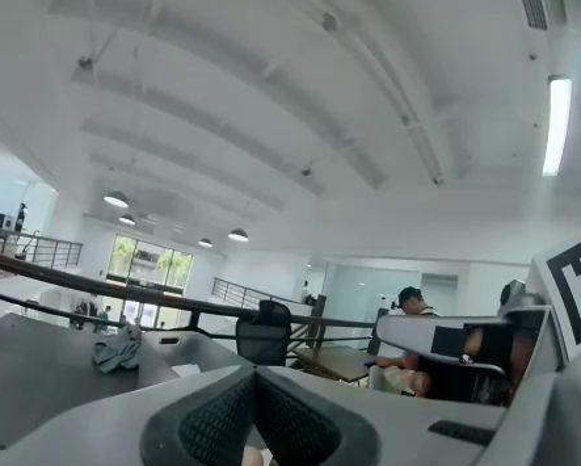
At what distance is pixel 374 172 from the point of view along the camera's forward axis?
12.293 feet

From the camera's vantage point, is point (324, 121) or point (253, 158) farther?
point (253, 158)

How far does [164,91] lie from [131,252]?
5480 mm

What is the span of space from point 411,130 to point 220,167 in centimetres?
380.4

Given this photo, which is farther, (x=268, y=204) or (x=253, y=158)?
(x=268, y=204)

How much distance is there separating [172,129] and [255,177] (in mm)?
2132

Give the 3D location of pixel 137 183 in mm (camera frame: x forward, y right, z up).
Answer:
(4749, -4402, 1657)

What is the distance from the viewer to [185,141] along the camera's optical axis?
3.601 metres

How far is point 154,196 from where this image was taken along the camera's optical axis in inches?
209.56

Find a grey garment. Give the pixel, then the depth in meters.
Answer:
[120, 353], 0.482 meters

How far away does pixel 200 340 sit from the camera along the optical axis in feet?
1.980

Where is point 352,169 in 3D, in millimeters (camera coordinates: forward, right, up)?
(3741, 1165, 1187)

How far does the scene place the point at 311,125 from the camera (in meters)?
2.785

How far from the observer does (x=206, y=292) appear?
672.9cm

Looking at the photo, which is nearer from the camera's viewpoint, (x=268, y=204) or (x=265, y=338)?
(x=265, y=338)

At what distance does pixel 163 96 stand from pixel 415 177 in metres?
4.477

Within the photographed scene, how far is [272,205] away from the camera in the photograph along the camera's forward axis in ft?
18.502

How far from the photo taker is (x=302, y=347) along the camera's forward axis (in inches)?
65.93
